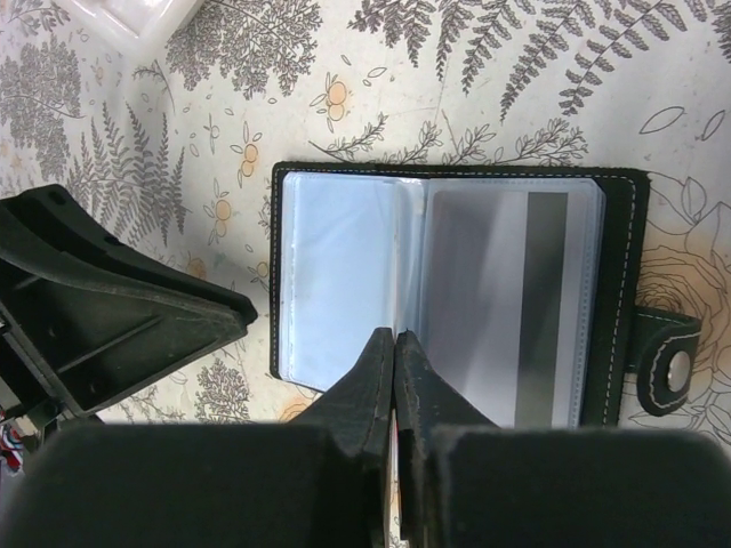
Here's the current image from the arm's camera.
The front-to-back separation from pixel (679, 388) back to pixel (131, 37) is 10.4 cm.
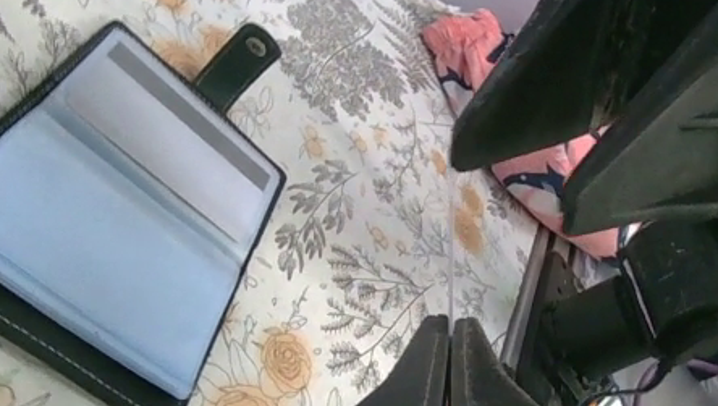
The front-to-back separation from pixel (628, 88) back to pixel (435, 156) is 31.8 cm.
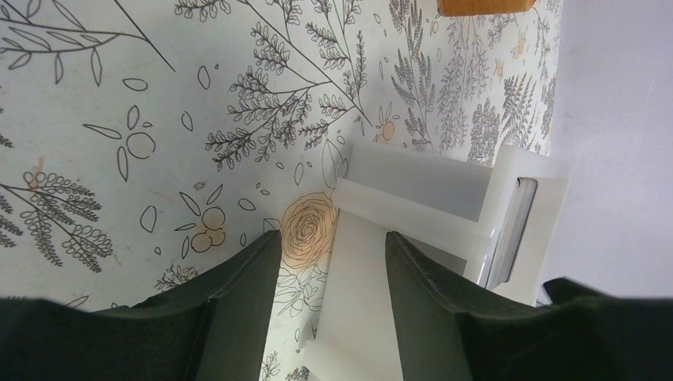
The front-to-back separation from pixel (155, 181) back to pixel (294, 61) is 2.5 cm.
